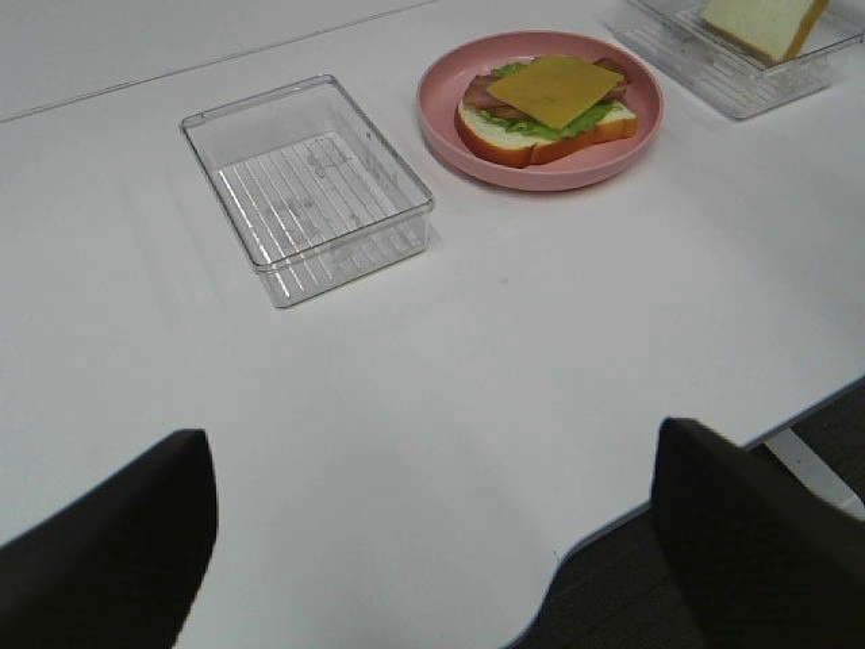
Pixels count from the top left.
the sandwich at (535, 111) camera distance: 0.552 metres
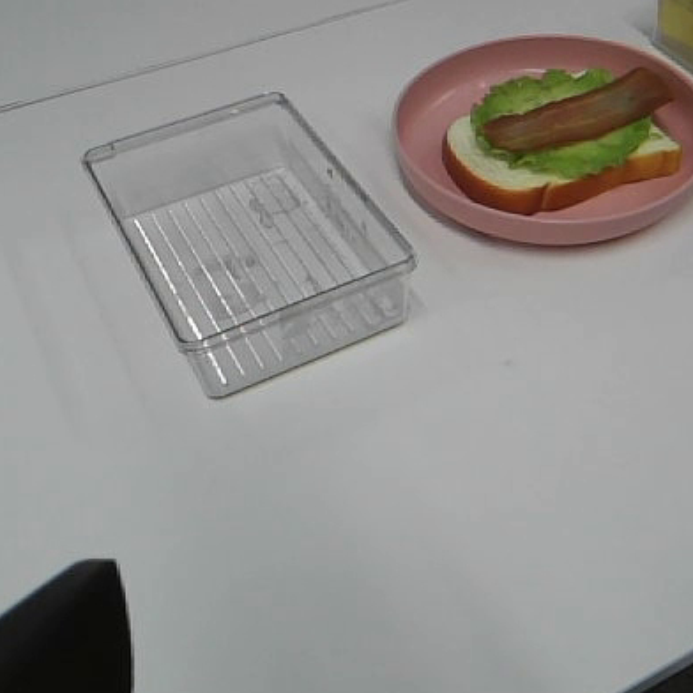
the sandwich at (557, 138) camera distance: 0.554 metres
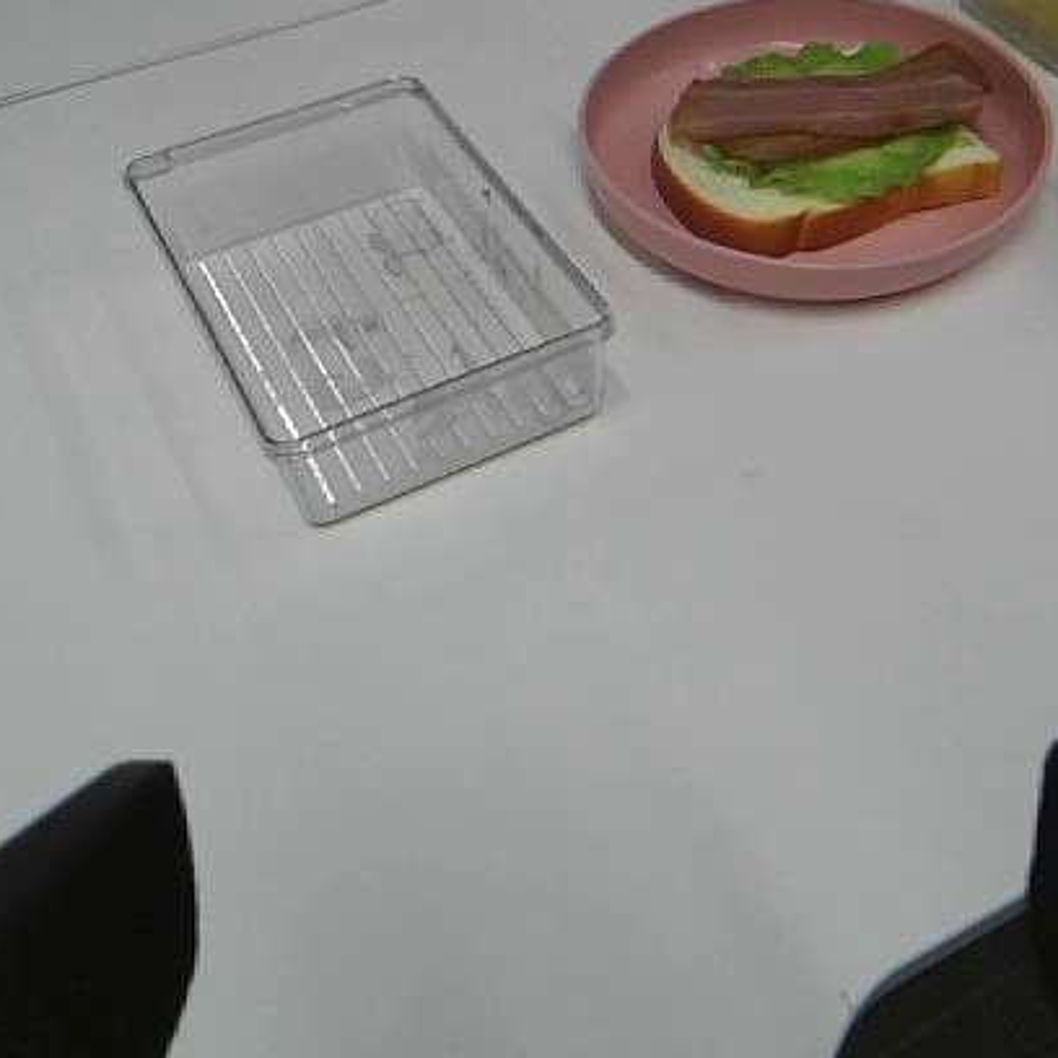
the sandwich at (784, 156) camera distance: 0.552 metres
